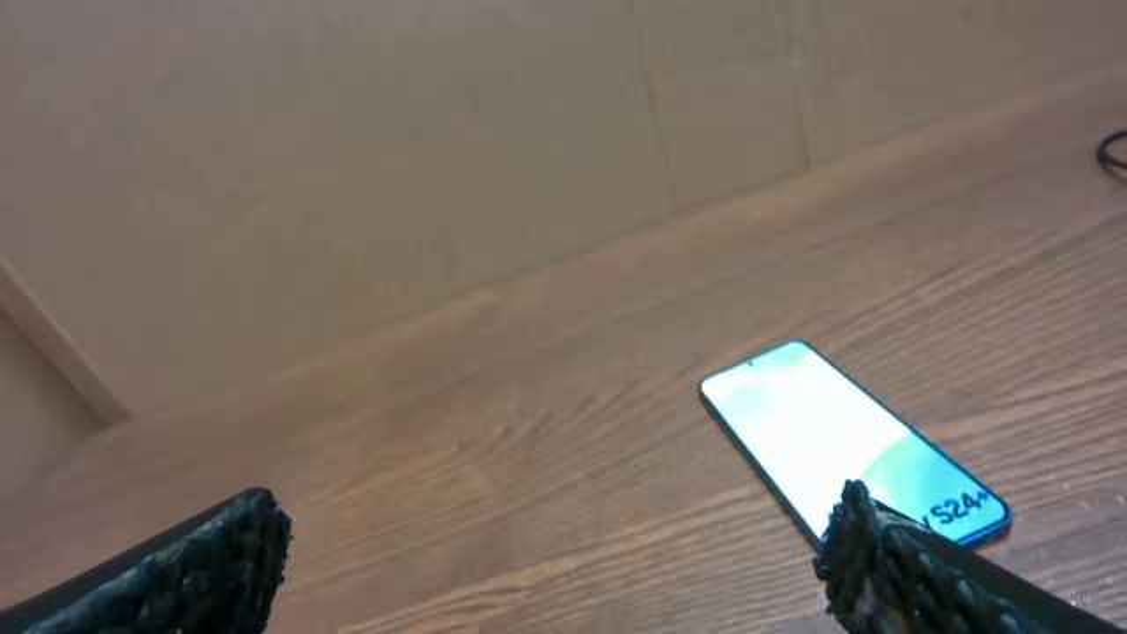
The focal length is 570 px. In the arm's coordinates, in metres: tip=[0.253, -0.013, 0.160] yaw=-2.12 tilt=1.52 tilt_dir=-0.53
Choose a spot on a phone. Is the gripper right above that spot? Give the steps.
Phone: at (819, 437)
Where the gripper would land: below the image
Gap right in the image ≈ 0.087 m
Gap up in the image ≈ 0.164 m
Image right, in the arm's axes = (cos(yaw), sin(yaw)) = (cos(-2.12), sin(-2.12)) = (-0.522, -0.853)
Image up, in the arm's axes = (-sin(yaw), cos(yaw)) = (0.853, -0.522)
Move = gap right × image right + gap up × image up = 0.087 × (-0.522, -0.853) + 0.164 × (0.853, -0.522) = (0.094, -0.160) m
Goal = tip + move = (0.253, -0.013) + (0.094, -0.160) = (0.347, -0.173) m
Length of the move = √(0.094² + (-0.160)²) = 0.186 m
Lined up (within 0.02 m)? 0.186 ≥ 0.02, so no
